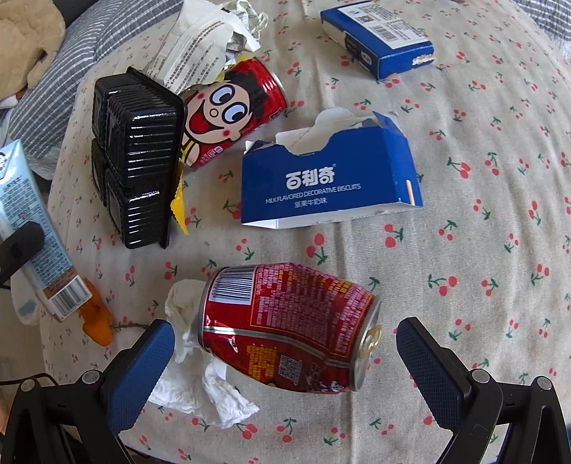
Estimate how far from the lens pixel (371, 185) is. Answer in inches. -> About 4.6 inches from the camera.
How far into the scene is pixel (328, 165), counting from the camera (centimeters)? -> Around 12.7 centimeters.
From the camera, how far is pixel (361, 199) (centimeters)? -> Depth: 11.9 centimeters.
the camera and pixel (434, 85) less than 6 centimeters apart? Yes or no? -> no
